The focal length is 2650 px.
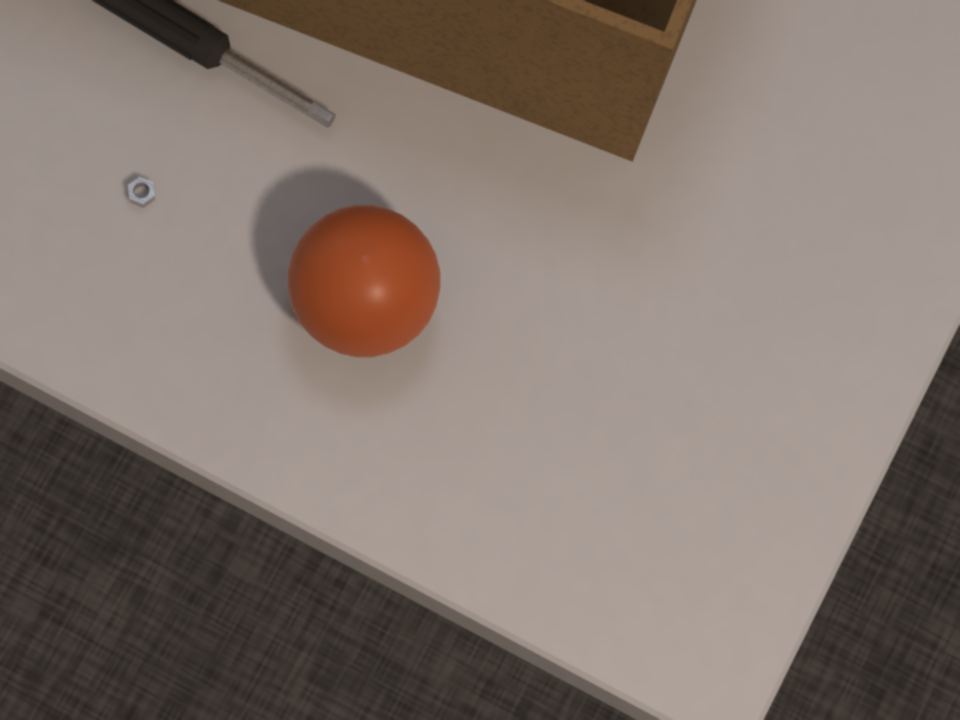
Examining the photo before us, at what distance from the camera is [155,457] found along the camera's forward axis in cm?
100.6

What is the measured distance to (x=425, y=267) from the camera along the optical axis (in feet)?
3.173

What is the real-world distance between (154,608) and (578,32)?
1021mm

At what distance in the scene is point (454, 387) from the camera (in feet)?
3.294

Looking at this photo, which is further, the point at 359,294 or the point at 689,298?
the point at 689,298

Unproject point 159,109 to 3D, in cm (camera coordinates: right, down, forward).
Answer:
(-12.4, -9.7, 102.5)

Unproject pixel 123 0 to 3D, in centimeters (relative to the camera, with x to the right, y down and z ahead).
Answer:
(-13.7, -13.8, 101.8)

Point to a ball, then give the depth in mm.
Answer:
(364,281), 954 mm

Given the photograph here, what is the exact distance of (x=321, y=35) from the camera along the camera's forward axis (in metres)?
1.031

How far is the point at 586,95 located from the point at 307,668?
95.4cm

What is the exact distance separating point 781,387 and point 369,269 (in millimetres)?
171

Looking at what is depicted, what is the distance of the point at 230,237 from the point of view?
1.014 meters

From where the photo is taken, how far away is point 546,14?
92.8 cm

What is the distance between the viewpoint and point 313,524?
987mm

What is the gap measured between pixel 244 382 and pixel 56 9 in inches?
6.59

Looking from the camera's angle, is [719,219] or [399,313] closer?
[399,313]

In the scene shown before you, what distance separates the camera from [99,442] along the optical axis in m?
1.902
